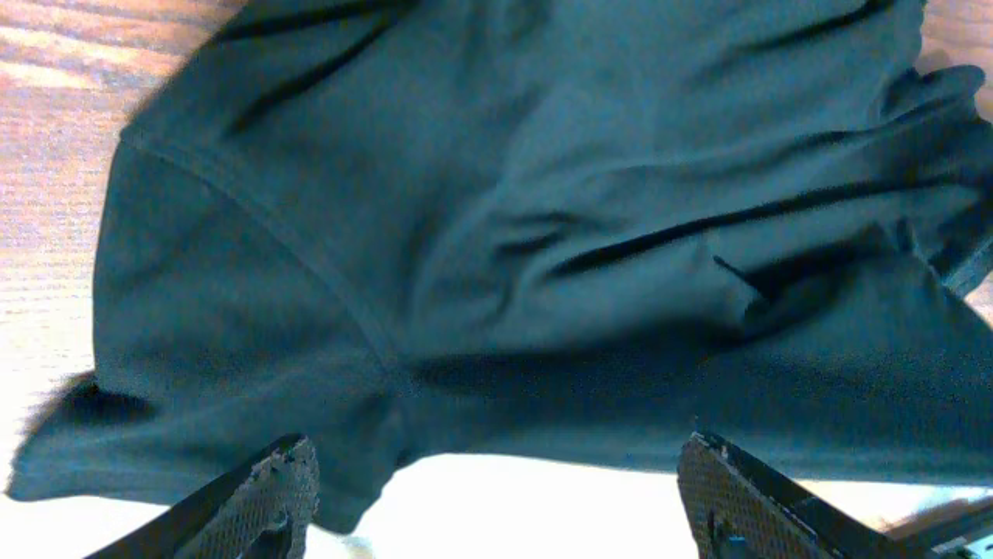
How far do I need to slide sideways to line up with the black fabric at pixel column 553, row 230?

3.0 centimetres to the right

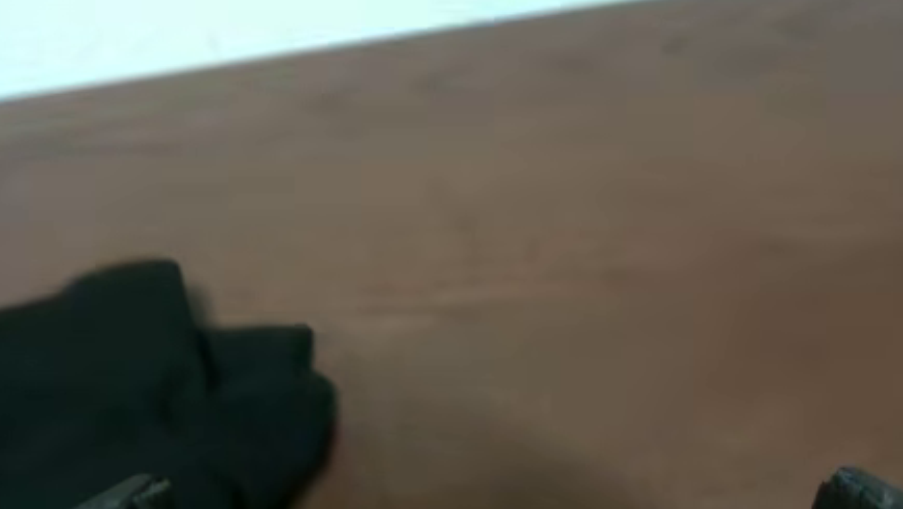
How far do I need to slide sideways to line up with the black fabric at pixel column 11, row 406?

19.2 centimetres to the left

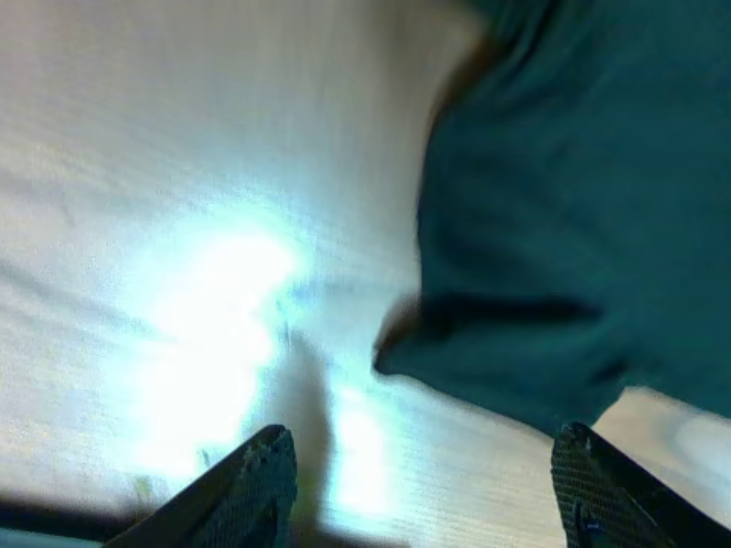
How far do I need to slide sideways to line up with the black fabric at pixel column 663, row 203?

14.8 centimetres to the right

